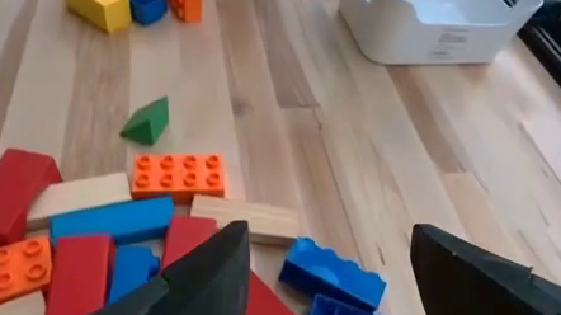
Input: As the frame is displayed, does the longer blue block at (136, 266) sit down or up from the small blue block at (147, 1)? Return JSON.
Output: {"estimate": "down"}
Input: which direction in depth does the longer blue block at (136, 266) travel to get to the small blue block at (147, 1): farther from the camera or closer to it? Return JSON.
Output: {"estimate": "farther"}
Input: The yellow block at (97, 0) won't move. To reach it, does the longer blue block at (136, 266) go up or down in the image? Return JSON.
Output: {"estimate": "up"}
Input: Which horizontal direction in the frame should the gripper slide to get away from the longer blue block at (136, 266)? Return JSON.
Output: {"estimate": "right"}
